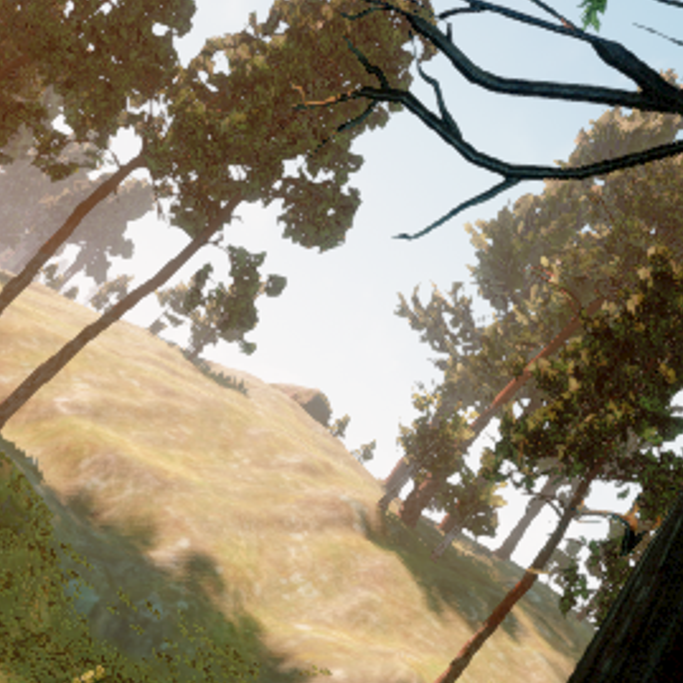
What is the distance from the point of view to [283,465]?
59530mm

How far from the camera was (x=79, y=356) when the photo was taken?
59330mm

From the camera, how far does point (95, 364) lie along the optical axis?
60.1 meters

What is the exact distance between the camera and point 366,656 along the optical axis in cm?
3963

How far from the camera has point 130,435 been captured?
170ft

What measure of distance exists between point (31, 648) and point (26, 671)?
1734 millimetres

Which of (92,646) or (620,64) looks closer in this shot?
(620,64)

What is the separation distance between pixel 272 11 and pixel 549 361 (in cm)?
2857

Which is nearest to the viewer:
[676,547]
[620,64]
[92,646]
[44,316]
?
[676,547]

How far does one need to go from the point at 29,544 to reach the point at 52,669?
5690 mm

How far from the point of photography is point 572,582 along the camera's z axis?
110ft

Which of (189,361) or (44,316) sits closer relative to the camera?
(44,316)

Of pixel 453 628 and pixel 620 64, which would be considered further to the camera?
pixel 453 628

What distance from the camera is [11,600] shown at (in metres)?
31.9

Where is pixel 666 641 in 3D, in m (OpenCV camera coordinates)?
(1.03, 0.95, 2.67)

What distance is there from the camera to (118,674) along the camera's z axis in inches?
1270

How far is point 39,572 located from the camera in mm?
33340

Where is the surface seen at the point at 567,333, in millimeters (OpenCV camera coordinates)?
(19092, -769, 69993)

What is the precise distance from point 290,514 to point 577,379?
2315 cm

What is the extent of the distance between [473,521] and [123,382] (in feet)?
89.7

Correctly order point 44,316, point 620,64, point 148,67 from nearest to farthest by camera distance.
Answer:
point 620,64 < point 148,67 < point 44,316

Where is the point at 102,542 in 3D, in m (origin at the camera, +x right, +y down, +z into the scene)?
(-11.77, 9.80, 39.90)

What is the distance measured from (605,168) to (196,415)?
57.0 meters
